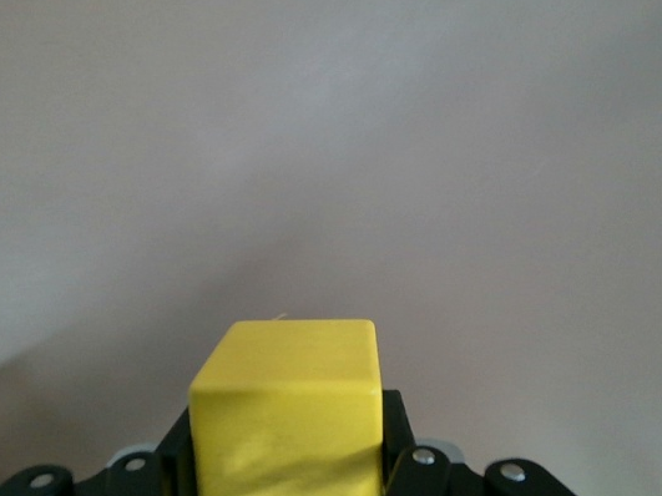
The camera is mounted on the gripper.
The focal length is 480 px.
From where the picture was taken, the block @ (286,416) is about 123 mm away.
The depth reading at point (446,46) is 458 mm.
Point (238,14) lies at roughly 443 mm from the camera.
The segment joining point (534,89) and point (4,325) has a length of 590 mm.
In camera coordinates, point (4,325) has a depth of 496 mm.
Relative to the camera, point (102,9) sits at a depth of 436 mm.
